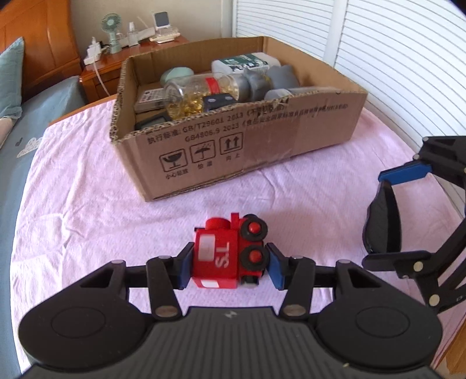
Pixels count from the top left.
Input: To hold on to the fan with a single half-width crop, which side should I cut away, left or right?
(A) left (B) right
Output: B
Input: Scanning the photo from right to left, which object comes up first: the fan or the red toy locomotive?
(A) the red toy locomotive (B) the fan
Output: A
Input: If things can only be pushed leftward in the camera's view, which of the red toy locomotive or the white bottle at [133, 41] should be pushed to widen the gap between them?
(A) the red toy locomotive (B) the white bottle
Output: B
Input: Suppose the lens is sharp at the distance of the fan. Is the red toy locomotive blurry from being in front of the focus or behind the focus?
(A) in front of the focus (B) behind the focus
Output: A
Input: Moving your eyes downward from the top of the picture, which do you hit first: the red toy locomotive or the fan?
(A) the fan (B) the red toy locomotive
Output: A
